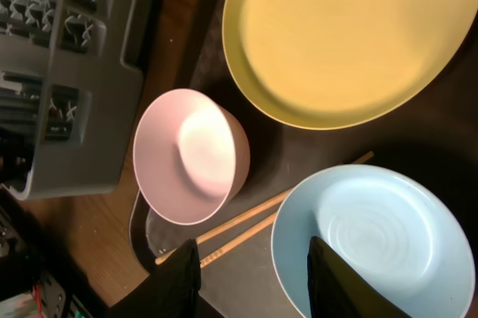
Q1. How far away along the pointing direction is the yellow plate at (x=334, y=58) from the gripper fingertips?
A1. Approximately 6.7 in.

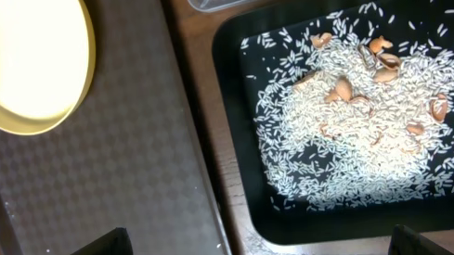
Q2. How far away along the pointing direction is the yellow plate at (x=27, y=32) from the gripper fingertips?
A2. Approximately 10.2 in.

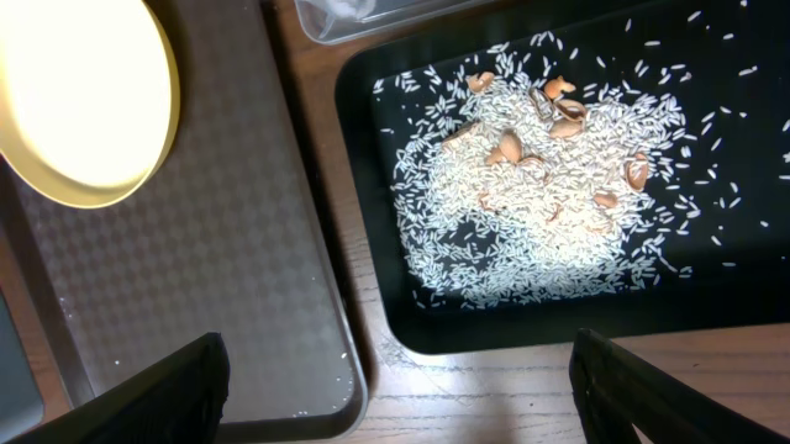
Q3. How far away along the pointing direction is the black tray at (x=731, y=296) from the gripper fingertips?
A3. Approximately 4.7 in.

